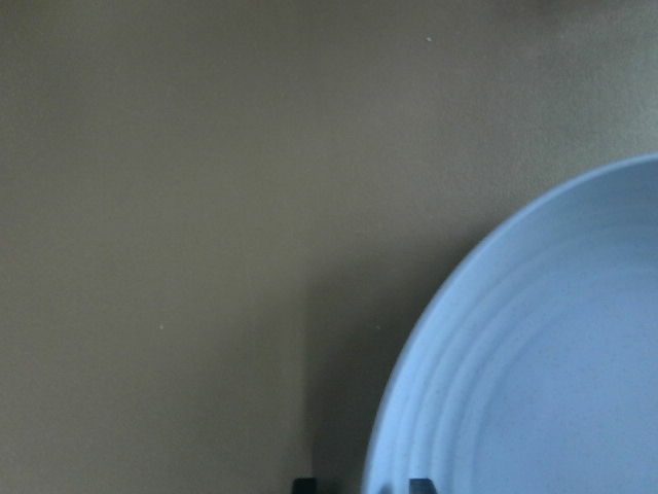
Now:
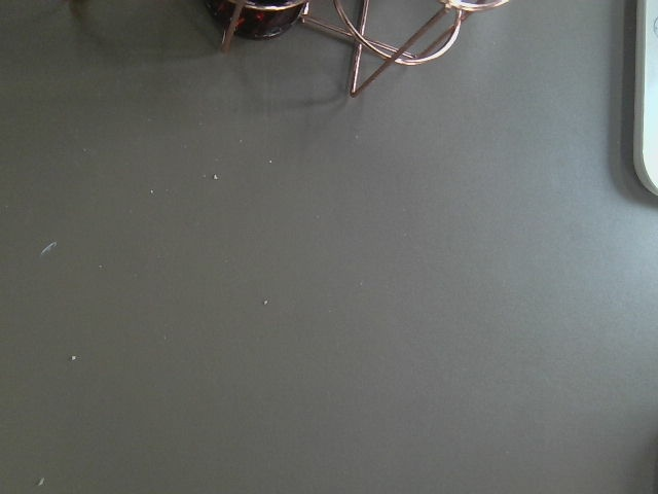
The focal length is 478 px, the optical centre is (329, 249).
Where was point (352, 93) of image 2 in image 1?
out of view
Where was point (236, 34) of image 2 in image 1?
out of view
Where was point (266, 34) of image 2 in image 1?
out of view
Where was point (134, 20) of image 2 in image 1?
out of view
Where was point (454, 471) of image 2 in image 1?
out of view
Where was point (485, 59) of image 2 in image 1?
out of view
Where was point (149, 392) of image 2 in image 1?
out of view
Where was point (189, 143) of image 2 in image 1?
out of view
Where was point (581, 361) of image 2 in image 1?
out of view
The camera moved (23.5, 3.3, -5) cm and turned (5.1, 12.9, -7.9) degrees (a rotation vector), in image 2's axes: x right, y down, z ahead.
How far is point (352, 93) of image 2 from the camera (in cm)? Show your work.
In image 1: out of view, so can't triangulate
Depth by eye: about 32.5 cm
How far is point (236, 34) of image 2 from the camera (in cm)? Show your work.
In image 1: out of view, so can't triangulate
Depth by eye: about 30.2 cm
